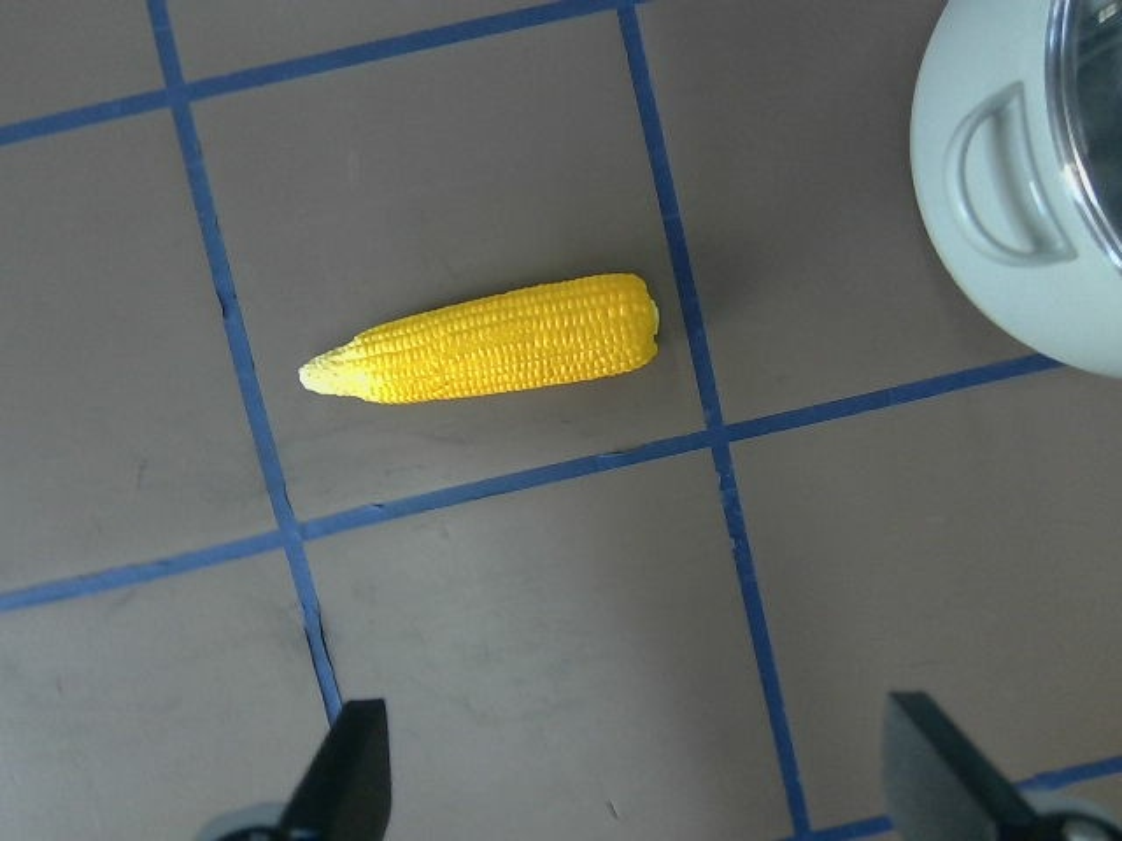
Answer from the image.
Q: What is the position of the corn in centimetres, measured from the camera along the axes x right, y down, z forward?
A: (0.9, -4.4, 39.2)
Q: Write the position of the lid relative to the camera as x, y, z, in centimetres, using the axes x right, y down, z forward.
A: (19.8, -9.6, 30.6)
